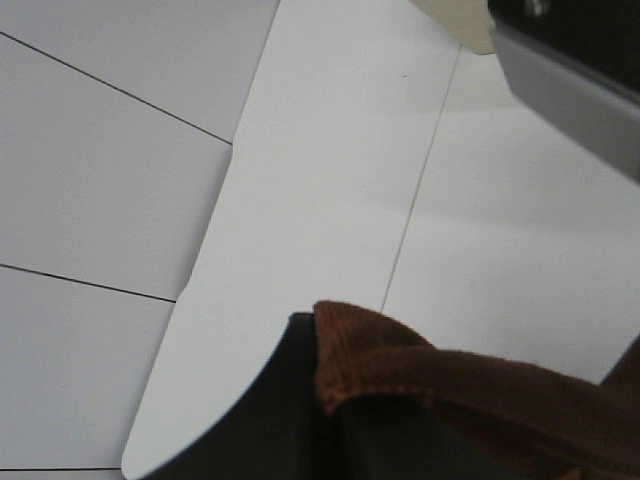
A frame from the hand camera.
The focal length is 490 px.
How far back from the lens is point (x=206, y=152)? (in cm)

117.3 cm from the camera.

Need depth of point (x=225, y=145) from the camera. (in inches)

I'd estimate 47.4 in.

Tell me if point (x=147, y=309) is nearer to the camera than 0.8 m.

no

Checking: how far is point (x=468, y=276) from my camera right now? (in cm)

63.7 cm or so.

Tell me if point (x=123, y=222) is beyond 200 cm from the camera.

no

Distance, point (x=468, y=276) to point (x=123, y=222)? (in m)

I get 0.750 m.

